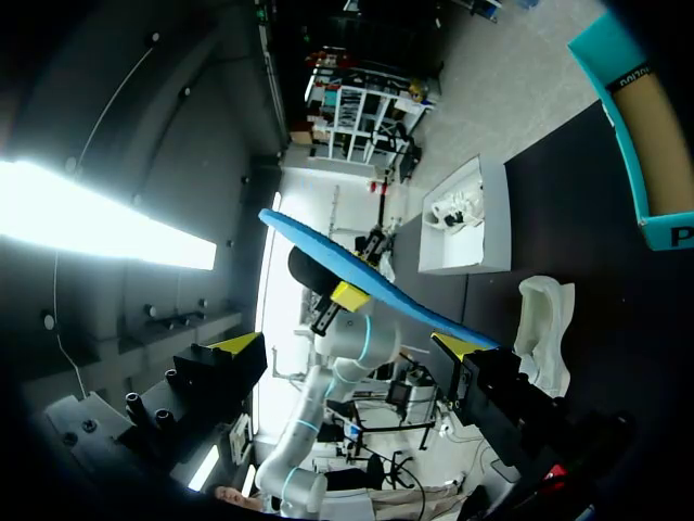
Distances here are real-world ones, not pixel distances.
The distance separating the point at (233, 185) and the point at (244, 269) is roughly 1.85 m.
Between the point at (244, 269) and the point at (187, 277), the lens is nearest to the point at (187, 277).
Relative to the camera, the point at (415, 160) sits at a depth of 3.40 m.
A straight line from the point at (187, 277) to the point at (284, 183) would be 3.09 m long.
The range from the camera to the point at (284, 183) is 5.06 m.
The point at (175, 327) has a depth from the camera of 2.39 m.
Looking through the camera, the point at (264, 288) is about 4.72 m away.
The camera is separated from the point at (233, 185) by 4.22 m.
